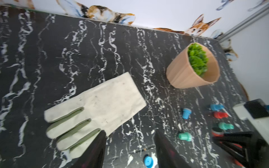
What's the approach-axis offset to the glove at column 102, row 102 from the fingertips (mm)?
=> The glove at column 102, row 102: 159 mm.
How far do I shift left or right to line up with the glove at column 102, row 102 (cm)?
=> Just about 8.7 cm to the left.
